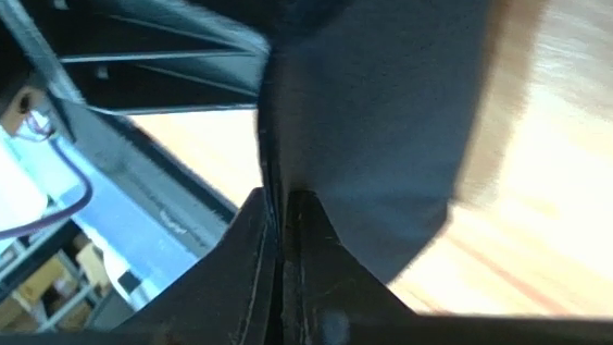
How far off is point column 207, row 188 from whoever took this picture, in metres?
0.42 m.
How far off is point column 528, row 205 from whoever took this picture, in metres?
0.19 m.
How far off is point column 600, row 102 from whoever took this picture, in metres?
0.14 m.
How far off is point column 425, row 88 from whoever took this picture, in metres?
0.15 m.
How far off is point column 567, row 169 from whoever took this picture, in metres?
0.16 m.
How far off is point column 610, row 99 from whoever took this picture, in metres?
0.14 m.
